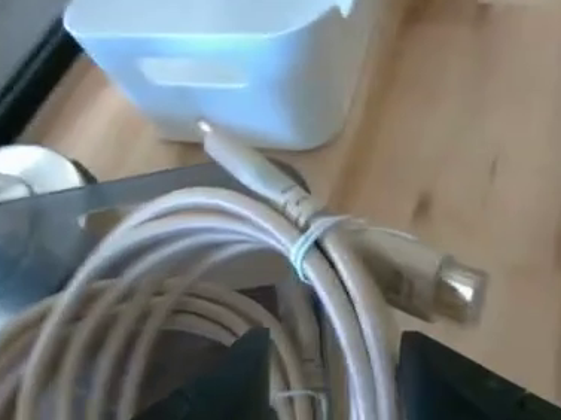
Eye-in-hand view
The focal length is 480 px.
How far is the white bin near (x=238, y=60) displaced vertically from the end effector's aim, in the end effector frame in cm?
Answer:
6.8 cm up.
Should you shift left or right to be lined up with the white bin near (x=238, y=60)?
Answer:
Left.
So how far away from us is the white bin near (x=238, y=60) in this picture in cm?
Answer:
21.2 cm.
